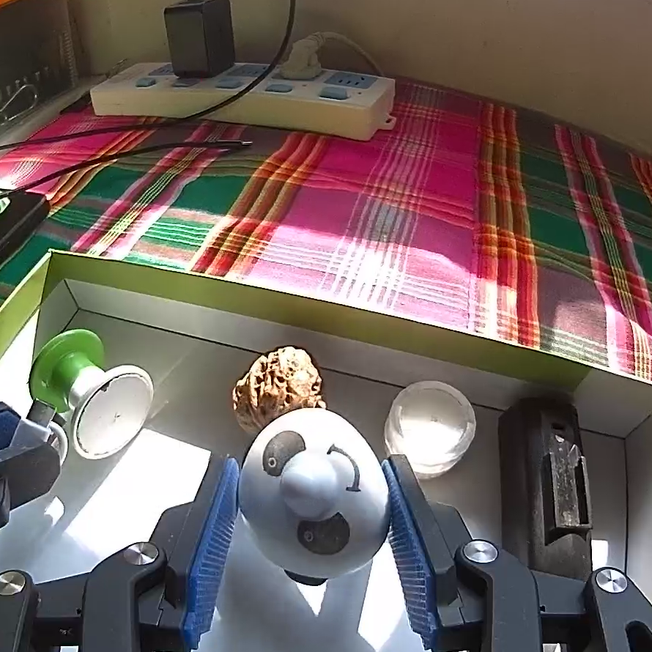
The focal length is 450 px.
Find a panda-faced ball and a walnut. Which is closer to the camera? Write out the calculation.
Panda-faced ball: at (313, 495), depth ≈ 10.0 cm
Walnut: at (280, 382), depth ≈ 13.0 cm
Compare the depths: 10.0 < 13.0
Closer: panda-faced ball
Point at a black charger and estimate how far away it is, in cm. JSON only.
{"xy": [199, 28], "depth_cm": 26.6}
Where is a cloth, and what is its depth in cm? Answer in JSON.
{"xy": [497, 220], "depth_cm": 22.3}
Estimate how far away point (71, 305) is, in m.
0.18
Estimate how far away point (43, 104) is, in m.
0.37
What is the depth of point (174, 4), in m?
0.26
